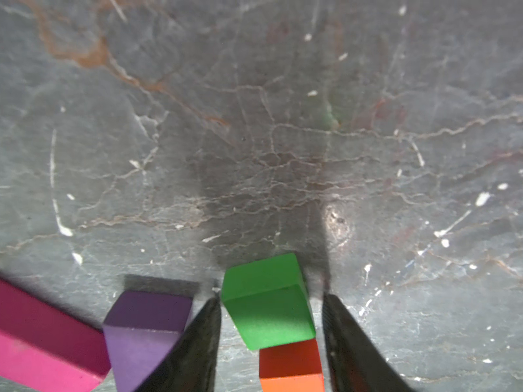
Prompt: To pick up the green square block, how wide is it across (inches)? Roughly is fine. Write numbers in words.
Response: One inch

